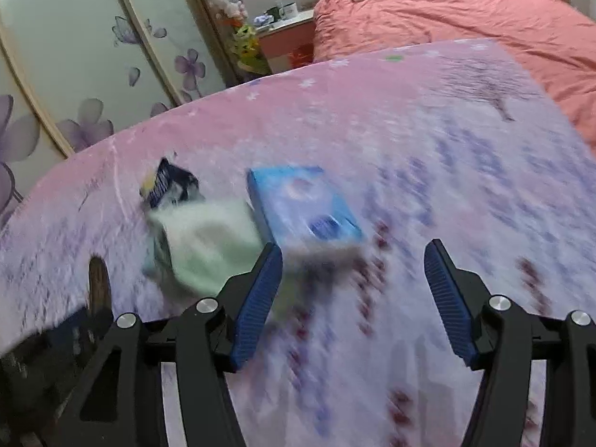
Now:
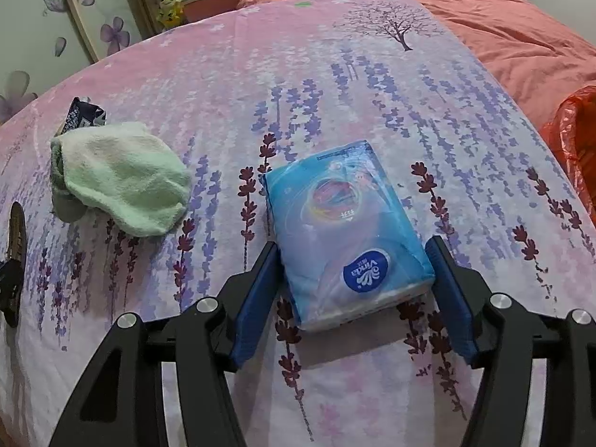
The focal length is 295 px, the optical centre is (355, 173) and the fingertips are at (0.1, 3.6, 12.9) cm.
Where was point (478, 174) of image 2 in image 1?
[577, 268]
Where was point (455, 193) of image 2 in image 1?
[557, 289]
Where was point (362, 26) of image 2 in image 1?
[459, 89]
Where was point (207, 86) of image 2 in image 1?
[309, 158]
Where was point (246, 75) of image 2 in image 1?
[349, 148]
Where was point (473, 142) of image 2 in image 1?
[574, 231]
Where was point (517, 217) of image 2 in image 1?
out of view
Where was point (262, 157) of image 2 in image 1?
[377, 249]
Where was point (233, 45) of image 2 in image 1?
[328, 108]
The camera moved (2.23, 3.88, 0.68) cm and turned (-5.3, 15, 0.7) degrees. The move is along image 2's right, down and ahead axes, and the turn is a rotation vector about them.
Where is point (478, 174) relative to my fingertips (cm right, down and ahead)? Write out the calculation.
Match in image 1: (577, 268)
Lens distortion: too large to triangulate
Estimated depth ≈ 15.2 cm
Right of the camera ≈ 6.8 cm
Down from the camera ≈ 0.1 cm
From the fingertips = (right, down, depth) - fingertips = (6.8, 0.1, 15.2) - (0.1, 3.6, 12.9) = (6.7, -3.5, 2.3) cm
Between the fingers? no
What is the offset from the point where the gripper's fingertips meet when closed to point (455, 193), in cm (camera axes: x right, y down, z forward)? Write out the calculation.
Match in image 1: (557, 289)
Lens distortion: too large to triangulate
Estimated depth ≈ 14.5 cm
Right of the camera ≈ 5.2 cm
Down from the camera ≈ 1.0 cm
From the fingertips = (right, down, depth) - fingertips = (5.2, 1.0, 14.5) - (0.1, 3.6, 12.9) = (5.1, -2.6, 1.6) cm
Between the fingers? no
